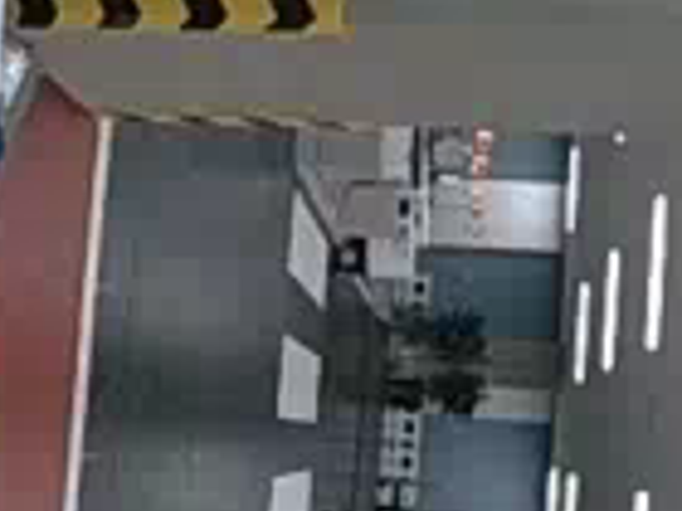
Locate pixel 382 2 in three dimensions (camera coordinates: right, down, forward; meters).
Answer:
(0.079, -0.516, 2.260)

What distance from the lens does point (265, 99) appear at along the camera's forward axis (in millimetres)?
2848

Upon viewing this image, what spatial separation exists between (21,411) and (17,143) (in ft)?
2.278

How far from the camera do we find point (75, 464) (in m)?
3.124

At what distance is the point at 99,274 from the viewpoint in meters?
3.279

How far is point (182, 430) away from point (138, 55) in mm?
2114

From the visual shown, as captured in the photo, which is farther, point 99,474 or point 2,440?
point 99,474

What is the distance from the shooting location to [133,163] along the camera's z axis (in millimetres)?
3579

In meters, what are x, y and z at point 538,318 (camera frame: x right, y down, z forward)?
(1.939, 0.652, 10.670)

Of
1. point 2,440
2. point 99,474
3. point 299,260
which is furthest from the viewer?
point 299,260

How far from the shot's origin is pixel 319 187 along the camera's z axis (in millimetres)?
7470

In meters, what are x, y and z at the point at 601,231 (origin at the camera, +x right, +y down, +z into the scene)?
(2.372, -0.198, 9.977)

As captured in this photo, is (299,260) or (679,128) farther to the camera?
(299,260)

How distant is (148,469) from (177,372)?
50.0cm

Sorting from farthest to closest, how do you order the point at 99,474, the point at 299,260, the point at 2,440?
the point at 299,260, the point at 99,474, the point at 2,440

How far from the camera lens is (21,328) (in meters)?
2.713

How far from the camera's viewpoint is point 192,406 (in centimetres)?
449.8

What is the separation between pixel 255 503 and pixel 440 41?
4.231 metres

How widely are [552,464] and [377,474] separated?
1762 mm

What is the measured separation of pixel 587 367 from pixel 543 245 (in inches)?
50.51

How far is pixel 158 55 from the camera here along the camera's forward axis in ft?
8.509

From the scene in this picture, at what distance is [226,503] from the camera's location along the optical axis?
206.99 inches
